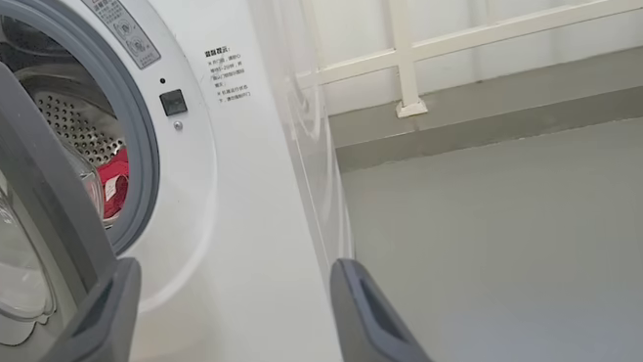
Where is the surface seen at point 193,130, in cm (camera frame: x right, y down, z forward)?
(-11.4, -4.5, 41.9)

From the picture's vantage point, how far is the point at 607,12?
3.727ft

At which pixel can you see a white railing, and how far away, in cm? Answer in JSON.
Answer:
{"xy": [576, 12], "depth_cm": 112.9}

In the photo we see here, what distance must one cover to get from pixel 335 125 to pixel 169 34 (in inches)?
32.42

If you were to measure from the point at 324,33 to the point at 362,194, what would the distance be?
1.222 ft

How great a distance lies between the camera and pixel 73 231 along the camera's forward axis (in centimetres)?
24.3

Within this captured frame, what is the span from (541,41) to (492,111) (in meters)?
0.224

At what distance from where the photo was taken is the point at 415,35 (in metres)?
1.141

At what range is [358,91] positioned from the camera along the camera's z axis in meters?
1.188

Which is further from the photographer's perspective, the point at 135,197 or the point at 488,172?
the point at 488,172

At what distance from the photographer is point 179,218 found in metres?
0.465

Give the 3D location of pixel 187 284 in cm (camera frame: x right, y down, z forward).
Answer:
(-13.9, 10.9, 48.2)

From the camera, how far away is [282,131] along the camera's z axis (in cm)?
40.6

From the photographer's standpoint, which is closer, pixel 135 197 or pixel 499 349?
pixel 135 197

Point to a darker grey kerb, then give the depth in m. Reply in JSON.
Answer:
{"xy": [572, 82], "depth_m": 1.182}

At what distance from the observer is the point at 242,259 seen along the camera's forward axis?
0.462m

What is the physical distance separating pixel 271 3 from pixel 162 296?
12.69 inches

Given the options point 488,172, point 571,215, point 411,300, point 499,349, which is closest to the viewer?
point 499,349

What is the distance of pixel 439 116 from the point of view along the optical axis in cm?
115.9
